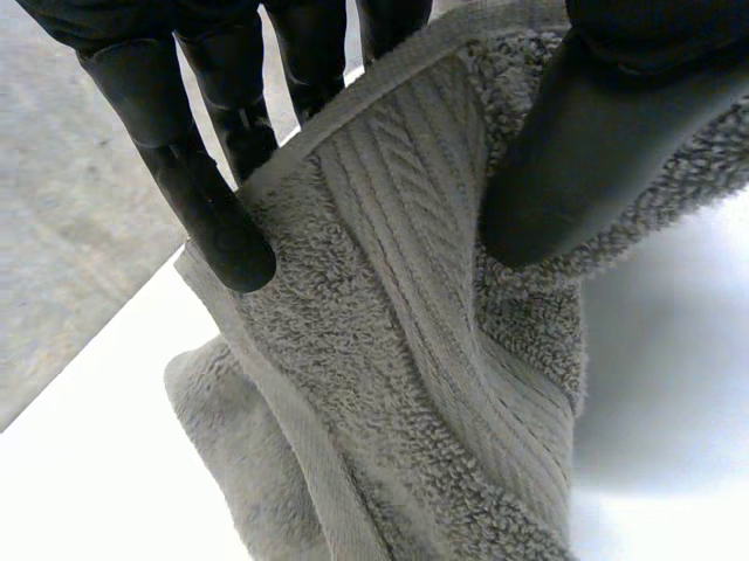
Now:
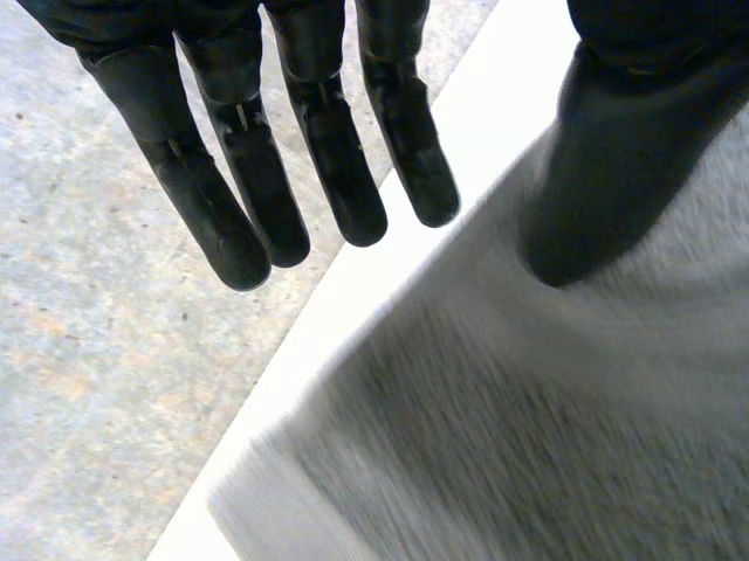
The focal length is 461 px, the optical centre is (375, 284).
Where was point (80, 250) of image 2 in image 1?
out of view
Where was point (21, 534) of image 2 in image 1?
out of view
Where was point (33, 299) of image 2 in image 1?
out of view
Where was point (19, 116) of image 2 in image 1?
out of view
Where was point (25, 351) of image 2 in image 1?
out of view
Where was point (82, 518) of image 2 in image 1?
out of view
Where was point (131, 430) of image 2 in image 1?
out of view
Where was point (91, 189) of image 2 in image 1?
out of view
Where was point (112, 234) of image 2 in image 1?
out of view
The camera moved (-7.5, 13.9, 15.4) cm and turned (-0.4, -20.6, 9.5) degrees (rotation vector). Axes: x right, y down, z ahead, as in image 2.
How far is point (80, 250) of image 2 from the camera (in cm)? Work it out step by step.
In image 1: out of view, so can't triangulate
Depth ≈ 42.2 cm
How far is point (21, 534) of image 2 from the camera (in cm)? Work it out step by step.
In image 1: out of view, so can't triangulate
Depth ≈ 38.8 cm
